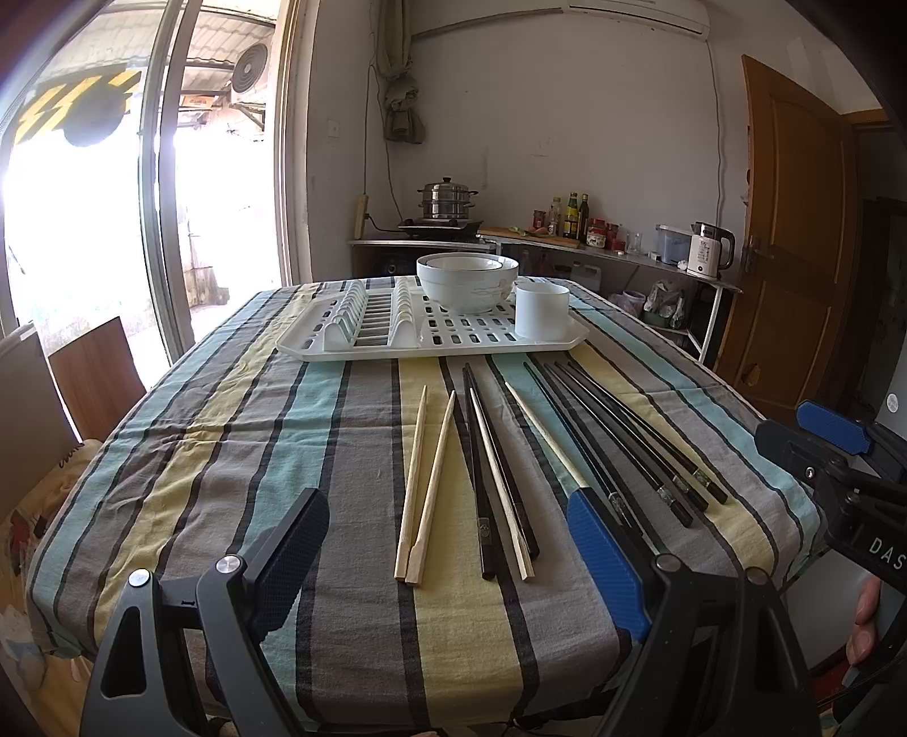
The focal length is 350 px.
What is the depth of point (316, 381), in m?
0.338
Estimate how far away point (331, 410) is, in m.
0.293
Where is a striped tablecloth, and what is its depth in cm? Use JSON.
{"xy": [239, 465], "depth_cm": 22.9}
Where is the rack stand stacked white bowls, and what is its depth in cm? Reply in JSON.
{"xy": [468, 280], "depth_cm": 45.1}
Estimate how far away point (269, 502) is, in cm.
20.1
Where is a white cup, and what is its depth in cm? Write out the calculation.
Location: (542, 310)
Edges: (515, 309), (569, 308)
Size in pixels = √((569 − 515)² + (309 − 308)²) = 54 px
Physical size ≈ 6.6 cm
Distance from the camera = focal length × physical size ÷ size in pixels = 350 × 6.6 ÷ 54 = 42.8 cm
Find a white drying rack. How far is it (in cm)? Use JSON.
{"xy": [429, 334], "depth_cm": 43.2}
